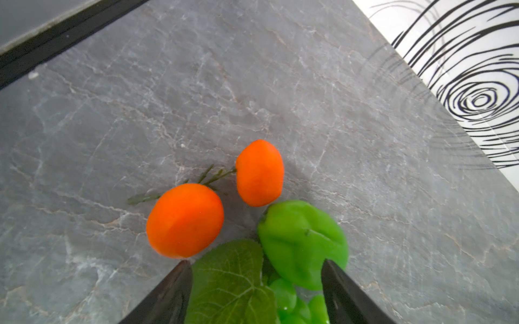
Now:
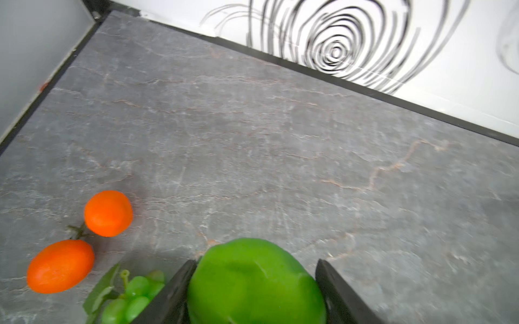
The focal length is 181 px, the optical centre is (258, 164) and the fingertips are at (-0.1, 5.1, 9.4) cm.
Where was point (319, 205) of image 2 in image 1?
[440, 261]
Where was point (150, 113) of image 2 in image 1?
[300, 65]
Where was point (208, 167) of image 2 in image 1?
[347, 164]
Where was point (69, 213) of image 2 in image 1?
[187, 143]
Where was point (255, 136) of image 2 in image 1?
[395, 151]
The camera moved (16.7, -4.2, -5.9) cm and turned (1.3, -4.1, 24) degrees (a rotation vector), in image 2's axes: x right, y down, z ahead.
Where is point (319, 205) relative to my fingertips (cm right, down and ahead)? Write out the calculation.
Same point in image 1: (440, 261)
Lens distortion: small
With the camera's turn undone = (440, 261) rotated by (-1.3, 4.1, -24) degrees = (498, 181)
Parallax in x = 498 - 319 = 179 px
Pixels from centre = 498 - 258 = 240 px
Depth = (focal length * move right - pixels from centre * move ahead) / parallax = (181 * 16.7 - 240 * (-5.9)) / 179 = (3022.7 - (-1416)) / 179 = 4438.7 / 179 = 24.8 cm
Right of the camera: about 8.4 cm
Down from the camera: about 5.3 cm
Offset = (right, down, depth) - fingertips = (8.4, 5.3, 24.8) - (-0.1, 5.1, 9.4) = (8.5, 0.2, 15.4) cm
Would the fingertips close on that exact spot? no
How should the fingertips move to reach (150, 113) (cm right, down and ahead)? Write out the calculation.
Same point in image 1: (300, 65)
Lens distortion: small
With the camera's turn undone = (300, 65) rotated by (-1.3, 4.1, -24) degrees = (270, 58)
Parallax in x = 270 - 150 = 120 px
Pixels from centre = 270 - 258 = 12 px
Depth = (focal length * move right - pixels from centre * move ahead) / parallax = (181 * 16.7 - 12 * (-5.9)) / 120 = (3022.7 - (-70.8)) / 120 = 3093.5 / 120 = 25.8 cm
Right of the camera: about -15.4 cm
Down from the camera: about -6.8 cm
Offset = (right, down, depth) - fingertips = (-15.4, -6.8, 25.8) - (-0.1, 5.1, 9.4) = (-15.3, -11.9, 16.4) cm
Would the fingertips close on that exact spot? no
